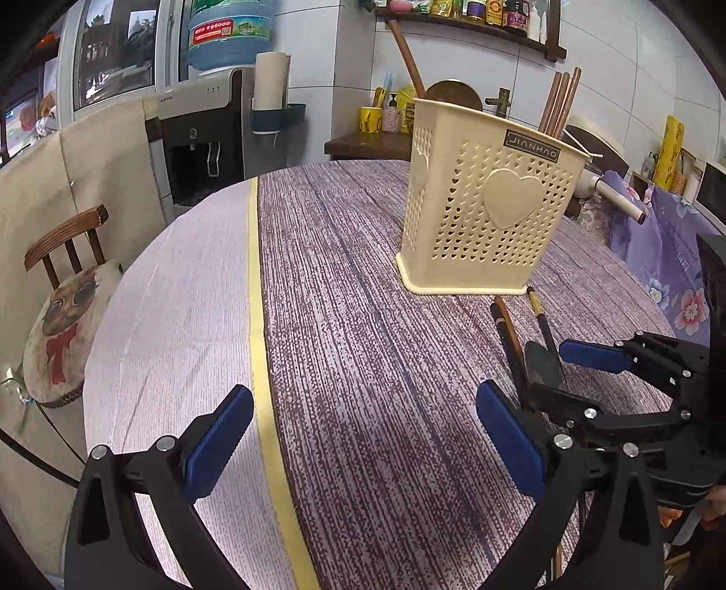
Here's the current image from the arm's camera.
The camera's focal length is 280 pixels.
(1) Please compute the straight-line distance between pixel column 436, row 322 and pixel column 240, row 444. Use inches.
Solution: 6.4 inches
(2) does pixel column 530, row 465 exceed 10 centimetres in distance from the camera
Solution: no
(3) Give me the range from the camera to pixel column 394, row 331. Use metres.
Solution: 0.201 metres
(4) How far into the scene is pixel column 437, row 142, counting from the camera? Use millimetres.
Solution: 149 millimetres
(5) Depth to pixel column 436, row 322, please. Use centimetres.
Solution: 21.1 centimetres
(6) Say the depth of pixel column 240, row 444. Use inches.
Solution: 5.1 inches
